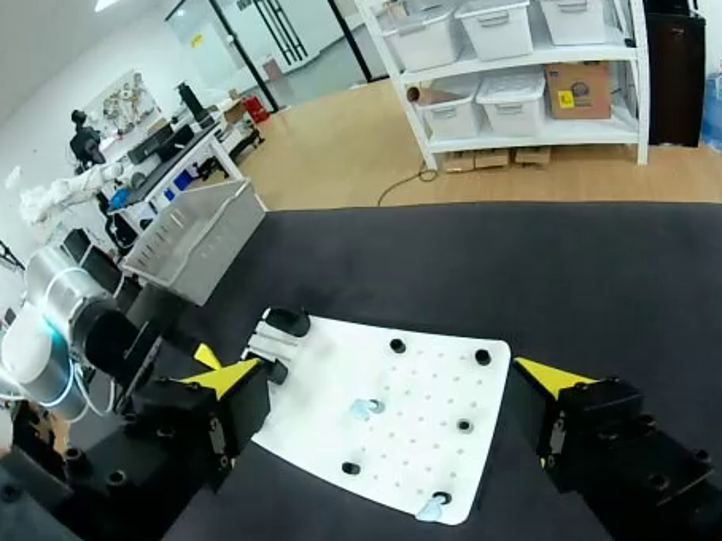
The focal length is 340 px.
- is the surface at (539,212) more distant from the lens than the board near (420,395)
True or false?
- True
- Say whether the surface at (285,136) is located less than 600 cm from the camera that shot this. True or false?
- True
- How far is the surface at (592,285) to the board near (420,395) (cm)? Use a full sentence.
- The direct distance between the surface at (592,285) and the board near (420,395) works out to 18.5 cm.
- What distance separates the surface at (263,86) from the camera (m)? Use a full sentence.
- The camera sees the surface at (263,86) at a depth of 3.910 m.
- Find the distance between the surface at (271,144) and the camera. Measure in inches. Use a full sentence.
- The camera sees the surface at (271,144) at a depth of 133.4 in.
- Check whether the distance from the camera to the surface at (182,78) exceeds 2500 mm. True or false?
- True
